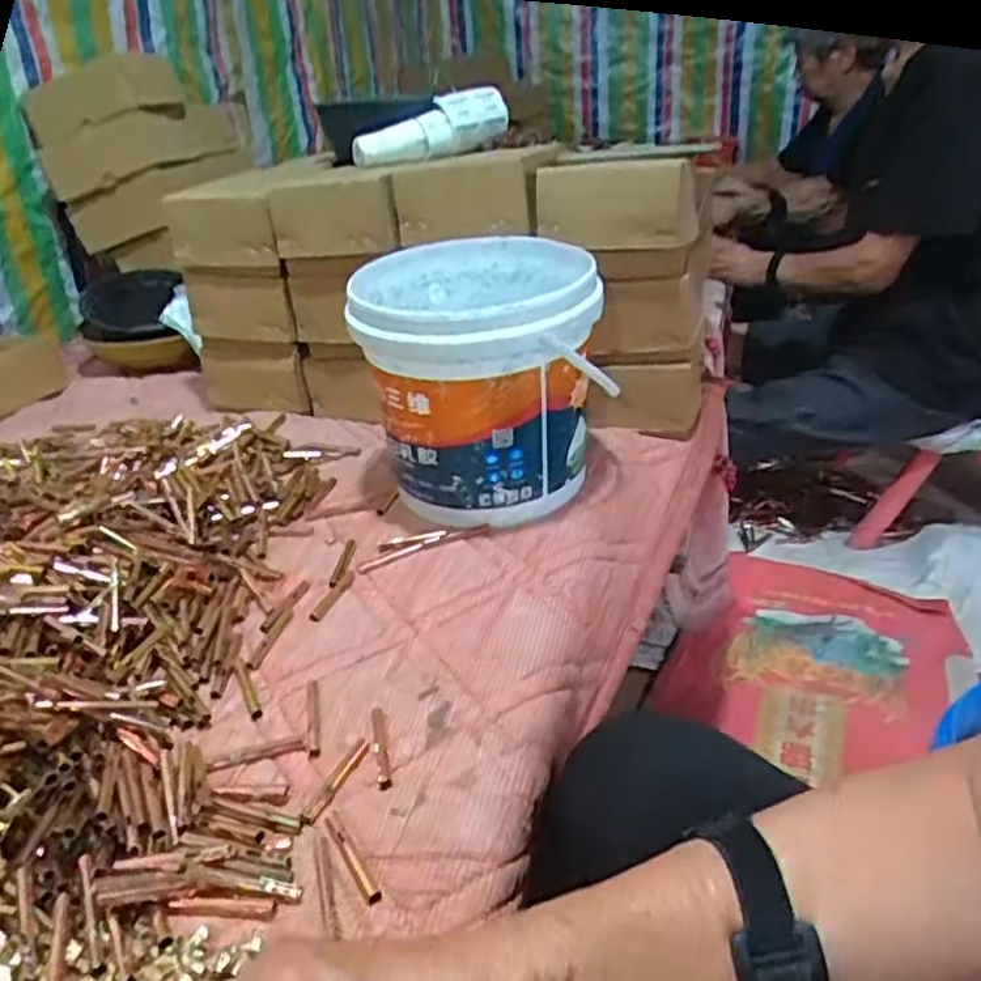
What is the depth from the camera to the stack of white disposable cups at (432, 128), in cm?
84.4
